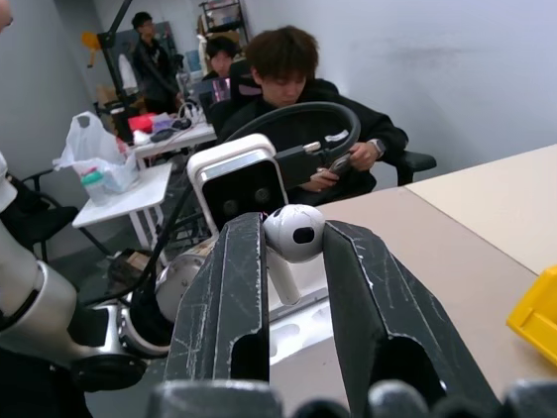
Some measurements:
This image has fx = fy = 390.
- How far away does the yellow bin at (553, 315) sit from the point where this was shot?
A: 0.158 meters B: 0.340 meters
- B
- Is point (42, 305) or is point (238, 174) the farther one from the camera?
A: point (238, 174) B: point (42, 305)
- B
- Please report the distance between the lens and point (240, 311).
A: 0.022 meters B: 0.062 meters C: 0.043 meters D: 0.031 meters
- B
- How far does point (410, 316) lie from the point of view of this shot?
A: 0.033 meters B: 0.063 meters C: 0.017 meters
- B
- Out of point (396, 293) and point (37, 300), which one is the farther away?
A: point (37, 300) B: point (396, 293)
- A
